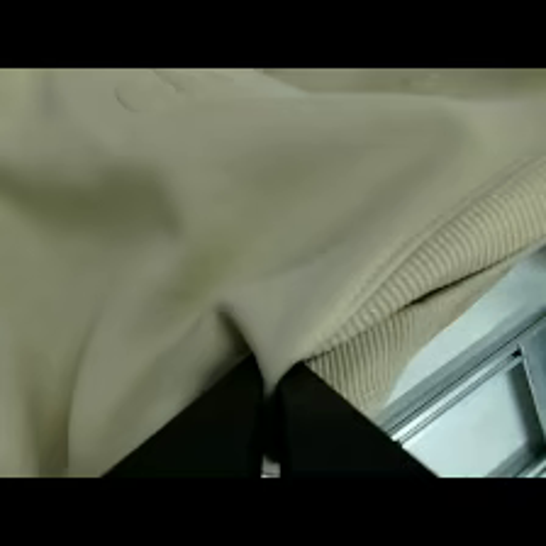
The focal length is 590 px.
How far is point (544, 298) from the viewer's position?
1.683 ft

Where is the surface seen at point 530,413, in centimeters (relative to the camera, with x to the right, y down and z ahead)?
(24.7, 11.8, 52.5)

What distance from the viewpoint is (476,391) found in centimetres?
49.7

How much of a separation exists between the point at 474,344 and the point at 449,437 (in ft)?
0.265

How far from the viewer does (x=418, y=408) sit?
0.475m

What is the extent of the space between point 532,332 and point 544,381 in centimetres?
4.8

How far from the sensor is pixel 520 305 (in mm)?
504

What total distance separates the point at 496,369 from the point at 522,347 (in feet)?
0.103

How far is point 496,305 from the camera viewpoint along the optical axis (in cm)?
49.3

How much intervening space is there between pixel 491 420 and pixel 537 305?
0.354ft

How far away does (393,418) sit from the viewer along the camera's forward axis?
467mm

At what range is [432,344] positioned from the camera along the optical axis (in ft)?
1.552

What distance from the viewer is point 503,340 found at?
19.74 inches

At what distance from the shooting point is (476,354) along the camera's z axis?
0.493 m

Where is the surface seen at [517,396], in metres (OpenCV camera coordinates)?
(0.232, 0.101, 0.517)

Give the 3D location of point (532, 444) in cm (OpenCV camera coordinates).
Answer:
(25.2, 14.8, 53.2)
